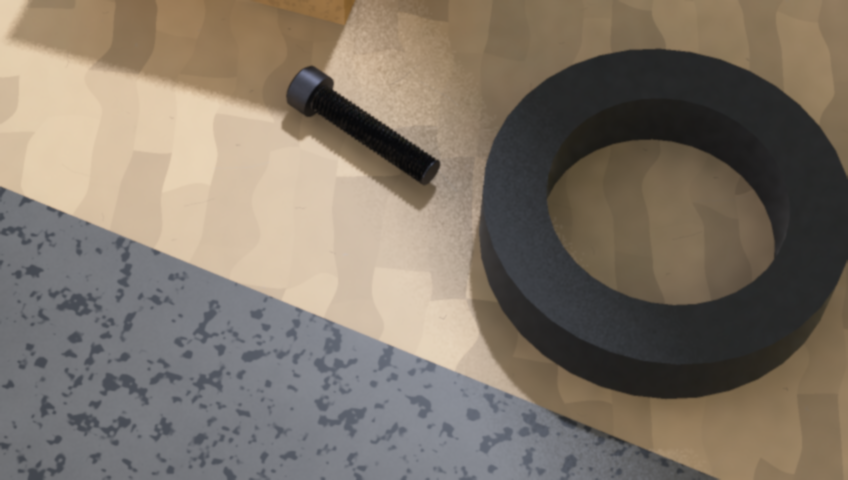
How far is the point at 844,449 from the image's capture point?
523mm

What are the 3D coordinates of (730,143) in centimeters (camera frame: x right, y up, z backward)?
(10.0, 3.2, -56.5)

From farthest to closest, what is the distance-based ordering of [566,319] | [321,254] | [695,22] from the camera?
1. [695,22]
2. [321,254]
3. [566,319]

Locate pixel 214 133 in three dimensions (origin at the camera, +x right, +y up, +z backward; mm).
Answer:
(-70, 36, -577)

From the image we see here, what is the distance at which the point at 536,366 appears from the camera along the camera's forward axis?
1.755ft

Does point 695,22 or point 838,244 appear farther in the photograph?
point 695,22

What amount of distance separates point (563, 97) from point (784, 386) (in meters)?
0.115

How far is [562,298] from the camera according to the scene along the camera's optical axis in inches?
20.47

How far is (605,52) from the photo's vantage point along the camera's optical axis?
0.597 meters

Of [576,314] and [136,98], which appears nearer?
[576,314]

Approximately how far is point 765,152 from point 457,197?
0.100 metres

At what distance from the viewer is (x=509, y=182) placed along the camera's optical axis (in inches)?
21.28

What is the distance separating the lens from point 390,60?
59.3 cm

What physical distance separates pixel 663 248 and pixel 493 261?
0.199ft

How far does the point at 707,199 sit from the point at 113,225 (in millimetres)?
194

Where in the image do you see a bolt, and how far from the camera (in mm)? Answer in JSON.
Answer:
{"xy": [358, 124], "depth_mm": 566}

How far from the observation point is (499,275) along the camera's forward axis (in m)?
0.533

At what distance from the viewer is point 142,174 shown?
568mm
